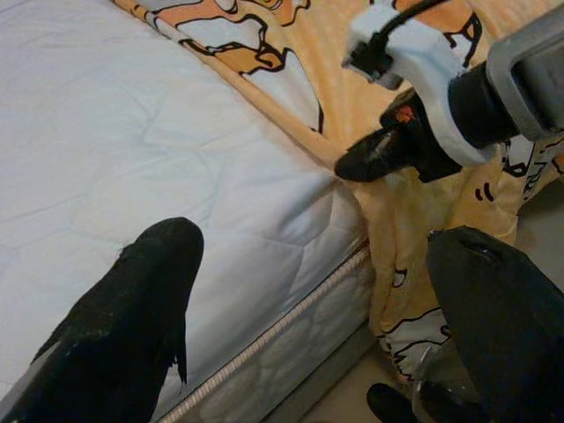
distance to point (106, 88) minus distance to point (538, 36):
23.1 cm
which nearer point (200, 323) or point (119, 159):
Point (200, 323)
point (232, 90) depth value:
38.9 cm
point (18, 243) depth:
28.8 cm
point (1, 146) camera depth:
35.7 cm
